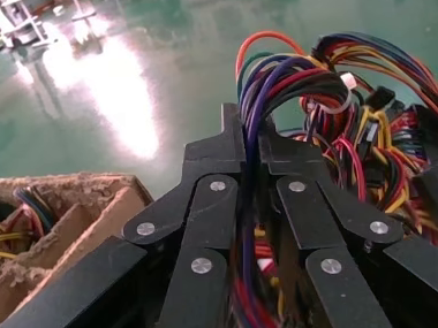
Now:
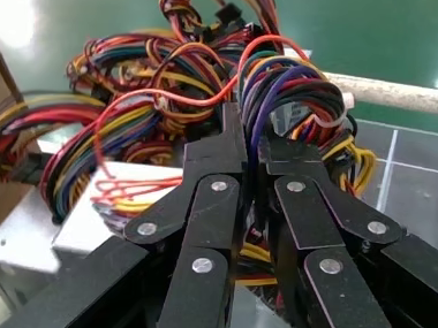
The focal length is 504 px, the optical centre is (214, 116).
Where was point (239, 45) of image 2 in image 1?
[398, 134]
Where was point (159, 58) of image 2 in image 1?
hidden
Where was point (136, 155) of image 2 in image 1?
hidden
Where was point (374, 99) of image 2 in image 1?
out of view
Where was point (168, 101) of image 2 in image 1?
hidden
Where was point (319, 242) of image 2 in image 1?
on the gripper
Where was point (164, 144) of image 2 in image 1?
hidden
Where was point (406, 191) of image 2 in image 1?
out of view
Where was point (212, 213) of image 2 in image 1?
on the gripper
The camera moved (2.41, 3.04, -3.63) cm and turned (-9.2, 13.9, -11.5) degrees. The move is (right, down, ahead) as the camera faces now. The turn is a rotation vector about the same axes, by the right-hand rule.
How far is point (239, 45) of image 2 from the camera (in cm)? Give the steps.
Same point in image 1: (398, 134)
Lens distortion: small
Without the rotation = (398, 134) rotated by (9.2, -13.9, 11.5) degrees = (270, 77)
Disparity in y = 77 - 45 = 32 px
Pixels from centre = 77 - 116 = -39 px
Depth = (focal length × move down - pixels from centre × move ahead) / disparity = (504 × 3.04 - (-39) × (-3.63)) / 32 = (1532.16 - 141.57) / 32 = 1390.59 / 32 = 43.5 cm
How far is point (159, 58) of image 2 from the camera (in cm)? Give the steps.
Same point in image 1: hidden, so can't triangulate
Depth ≈ 33.8 cm
